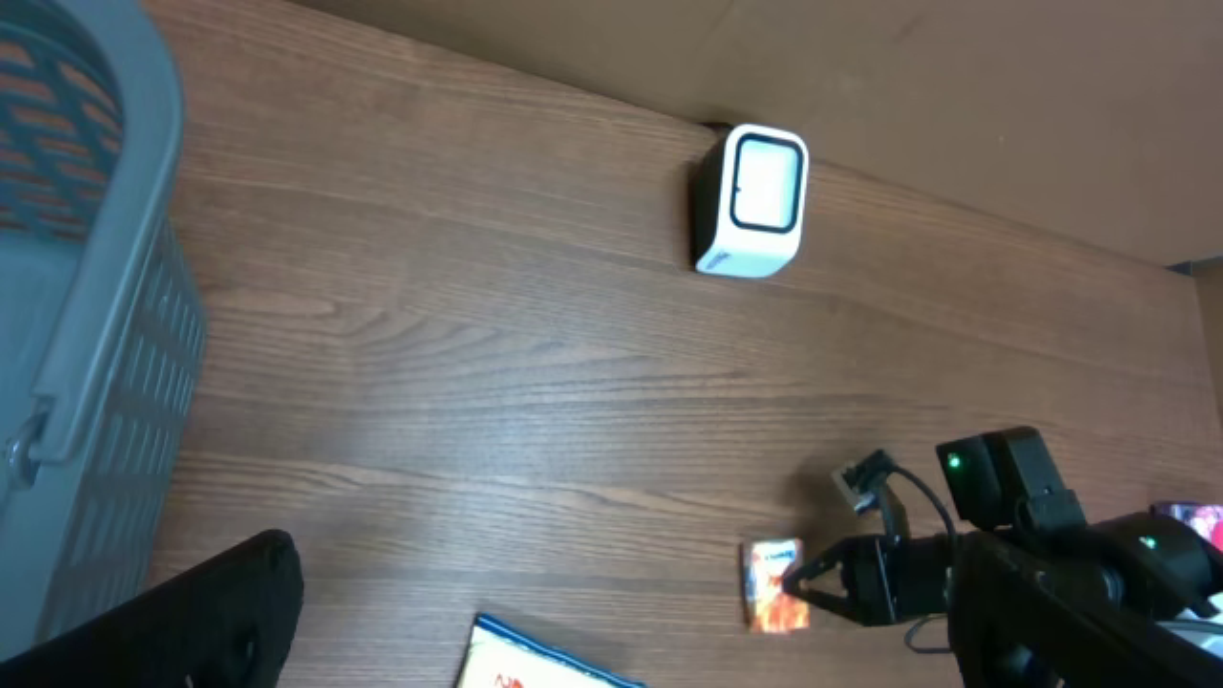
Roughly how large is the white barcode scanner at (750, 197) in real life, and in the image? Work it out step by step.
Real size ≈ 13.9 cm
Endpoints: (750, 125), (750, 276)
Size in pixels = 276 - 125 = 151 px
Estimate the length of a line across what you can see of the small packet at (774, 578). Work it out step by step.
Real size ≈ 7.8 cm
Endpoints: (770, 542), (780, 633)
Size in pixels = sqrt((780 - 770)^2 + (633 - 542)^2) = 92 px
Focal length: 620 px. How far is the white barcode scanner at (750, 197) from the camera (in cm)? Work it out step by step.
Depth = focal length * real size / size in pixels = 620 * 13.9 / 151 = 57.1 cm
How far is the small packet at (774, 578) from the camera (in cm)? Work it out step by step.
Depth = focal length * real size / size in pixels = 620 * 7.8 / 92 = 52.6 cm
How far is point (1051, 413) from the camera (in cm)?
76.2
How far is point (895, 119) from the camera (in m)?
0.626
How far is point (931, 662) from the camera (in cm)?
62.0
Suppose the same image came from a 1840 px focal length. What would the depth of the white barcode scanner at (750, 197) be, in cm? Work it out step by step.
Depth = focal length * real size / size in pixels = 1840 * 13.9 / 151 = 169.4 cm
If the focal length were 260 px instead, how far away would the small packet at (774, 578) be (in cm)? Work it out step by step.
Depth = focal length * real size / size in pixels = 260 * 7.8 / 92 = 22.0 cm
